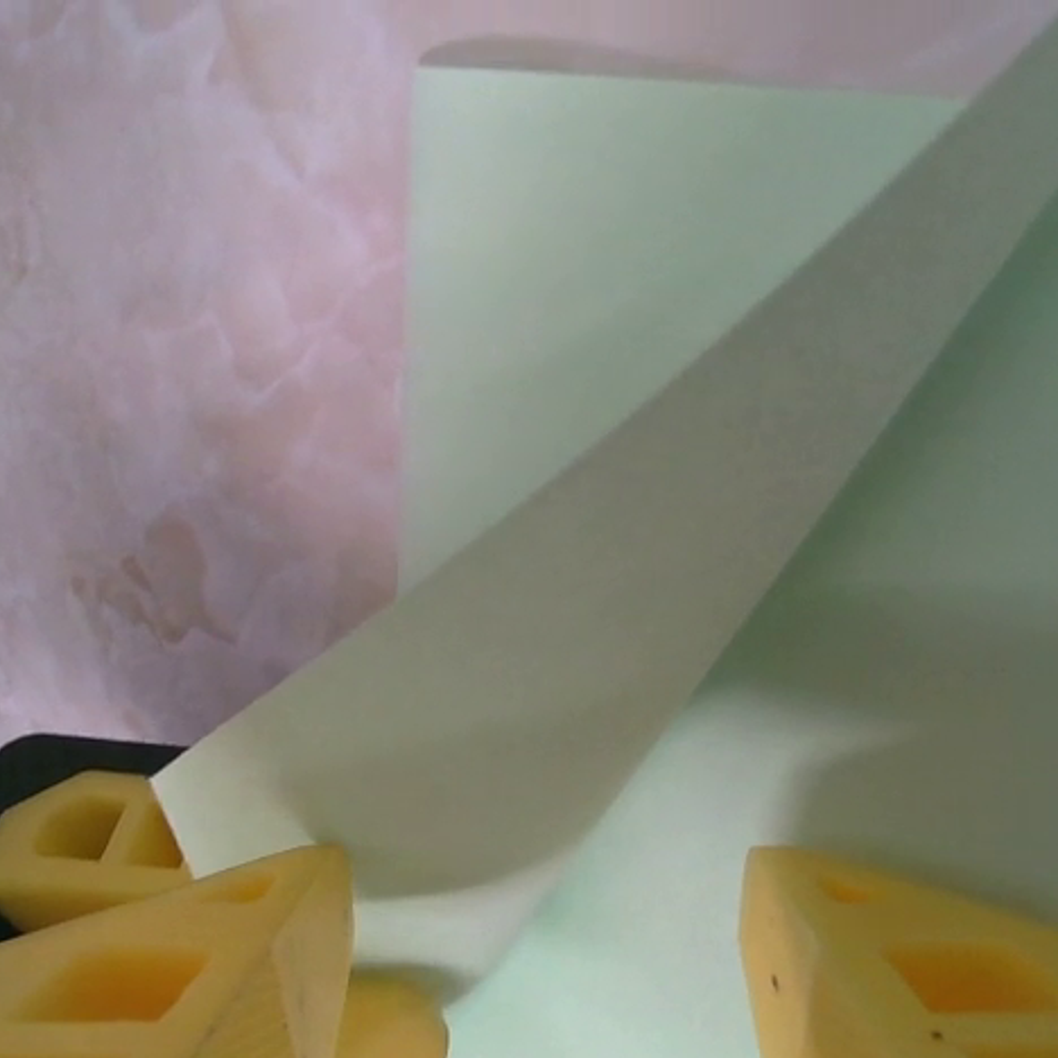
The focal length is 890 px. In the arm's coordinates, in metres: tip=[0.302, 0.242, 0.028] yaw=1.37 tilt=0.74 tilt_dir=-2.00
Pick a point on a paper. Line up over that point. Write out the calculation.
Paper: at (464, 735)
Spot straight below the gripper: (654, 810)
Error right in the picture ≈ -0.009 m
Error up in the picture ≈ 0.015 m
Picture right, in the arm's axes = (cos(yaw), sin(yaw)) = (cos(1.37), sin(1.37)) = (0.199, 0.980)
Picture up, in the arm's axes = (-sin(yaw), cos(yaw)) = (-0.980, 0.199)
Move = error right * picture right + error up * picture up = -0.009 * (0.199, 0.980) + 0.015 * (-0.980, 0.199) = (-0.016, -0.006) m
Target = tip + move = (0.302, 0.242) + (-0.016, -0.006) = (0.286, 0.236) m
Length of the move = sqrt((-0.016)^2 + (-0.006)^2) = 0.017 m
Already lined up (within 0.02 m)? 0.017 < 0.02, so yes
